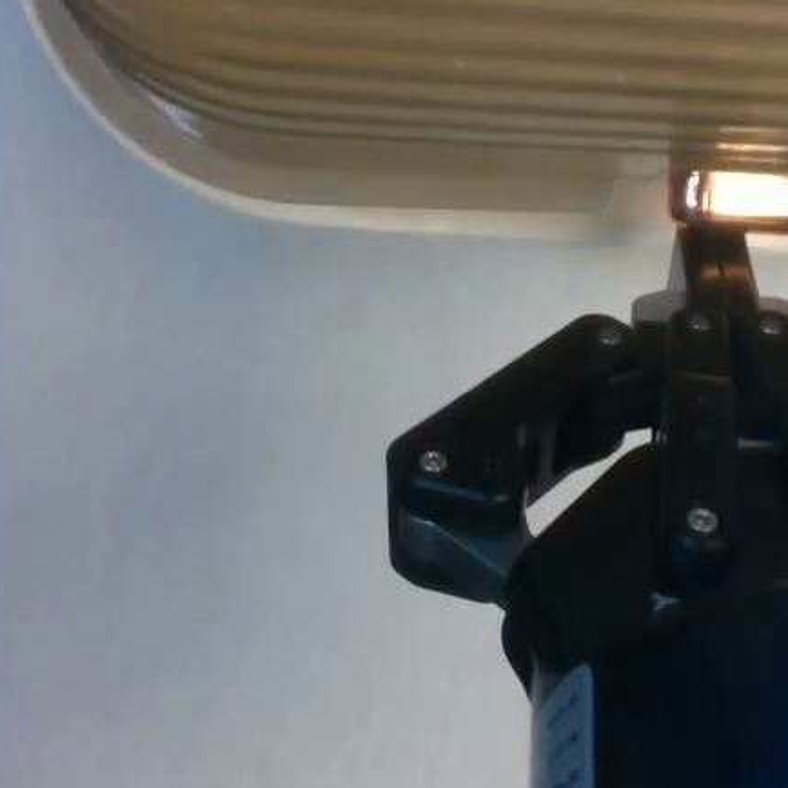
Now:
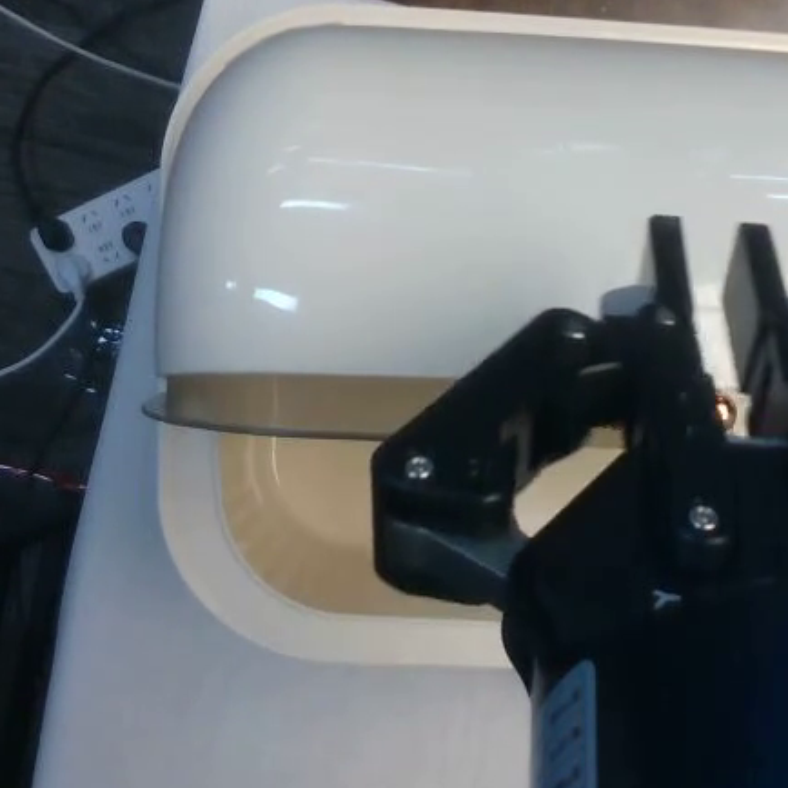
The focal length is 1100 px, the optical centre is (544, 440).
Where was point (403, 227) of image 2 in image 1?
out of view
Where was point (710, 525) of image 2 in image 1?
moved
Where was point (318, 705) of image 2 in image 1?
[321, 318]
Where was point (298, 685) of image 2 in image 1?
[293, 291]
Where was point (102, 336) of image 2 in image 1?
out of view
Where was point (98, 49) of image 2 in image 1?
out of view
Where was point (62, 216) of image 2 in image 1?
out of view
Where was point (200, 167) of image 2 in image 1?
out of view
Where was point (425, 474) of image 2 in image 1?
moved
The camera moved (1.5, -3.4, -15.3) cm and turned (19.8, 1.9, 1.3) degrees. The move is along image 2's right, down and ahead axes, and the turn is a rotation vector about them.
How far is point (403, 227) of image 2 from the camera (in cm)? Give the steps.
Same point in image 1: out of view, so can't triangulate
Depth ≈ 33.9 cm
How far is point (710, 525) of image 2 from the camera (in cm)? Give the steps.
Same point in image 1: it moved, so can't triangulate
Depth ≈ 13.8 cm
